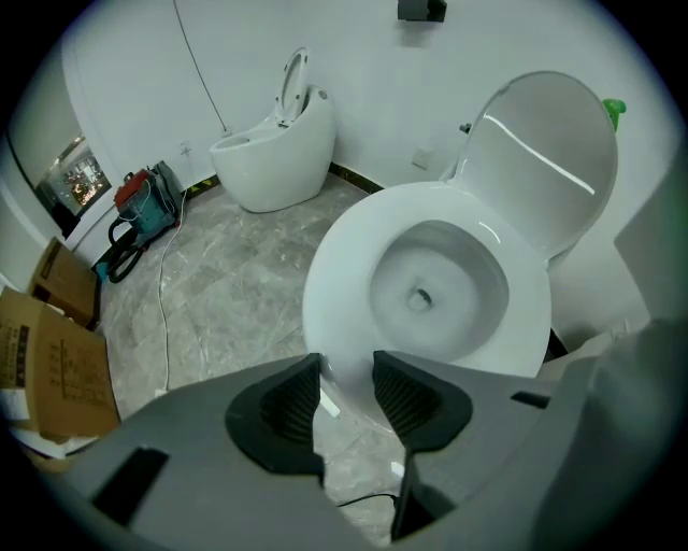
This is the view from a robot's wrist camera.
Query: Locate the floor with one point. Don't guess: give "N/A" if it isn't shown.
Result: [237, 281]
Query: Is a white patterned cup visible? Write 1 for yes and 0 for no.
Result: 0
